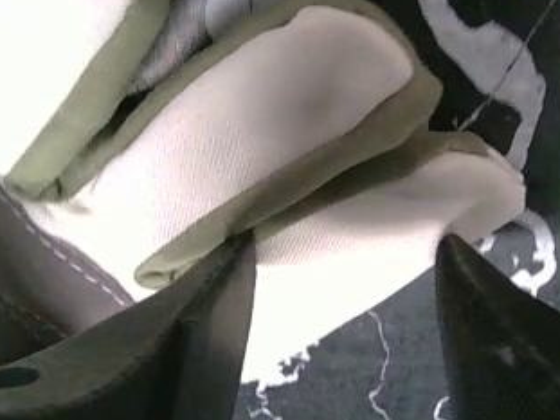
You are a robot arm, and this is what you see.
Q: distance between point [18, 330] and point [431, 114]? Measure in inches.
5.0
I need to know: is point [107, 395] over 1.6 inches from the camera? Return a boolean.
True
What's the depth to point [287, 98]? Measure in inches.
4.9
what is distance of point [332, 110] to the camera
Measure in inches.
4.9
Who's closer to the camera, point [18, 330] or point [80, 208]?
point [80, 208]
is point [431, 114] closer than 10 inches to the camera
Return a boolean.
True
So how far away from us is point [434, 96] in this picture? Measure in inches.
4.8
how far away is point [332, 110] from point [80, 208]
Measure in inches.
2.2
